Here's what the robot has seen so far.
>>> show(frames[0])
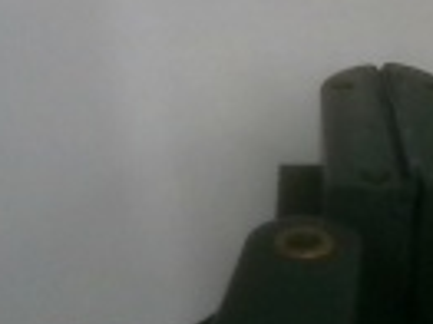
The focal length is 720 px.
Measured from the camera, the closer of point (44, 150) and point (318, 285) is point (318, 285).
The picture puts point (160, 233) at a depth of 4.4 inches.
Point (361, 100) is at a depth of 3.5 inches.
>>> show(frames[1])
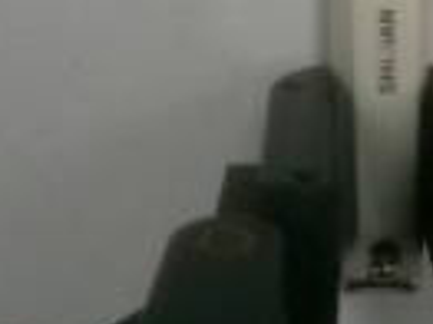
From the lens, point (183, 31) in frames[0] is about 4.7 inches away.
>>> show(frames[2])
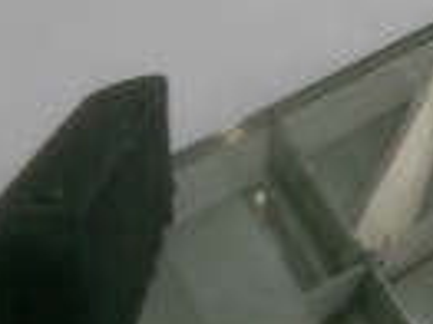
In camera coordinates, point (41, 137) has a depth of 9.4 inches.
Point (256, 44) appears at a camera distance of 9.9 inches.
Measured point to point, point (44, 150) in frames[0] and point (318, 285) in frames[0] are 2.5 inches apart.
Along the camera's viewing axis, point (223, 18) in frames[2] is 10.1 inches out.
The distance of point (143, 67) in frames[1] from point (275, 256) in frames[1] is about 2.1 inches.
